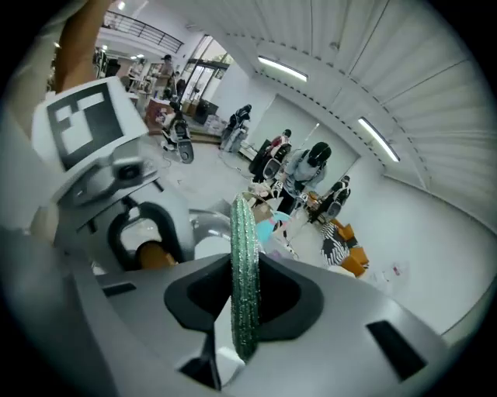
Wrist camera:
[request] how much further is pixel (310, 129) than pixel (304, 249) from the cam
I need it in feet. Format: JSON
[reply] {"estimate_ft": 4.0}
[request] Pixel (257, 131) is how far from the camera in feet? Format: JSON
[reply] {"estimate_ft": 13.3}
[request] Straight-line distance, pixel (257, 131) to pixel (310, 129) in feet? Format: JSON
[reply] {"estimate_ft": 6.1}
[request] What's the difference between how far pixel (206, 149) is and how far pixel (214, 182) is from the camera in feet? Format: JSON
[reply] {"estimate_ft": 3.2}
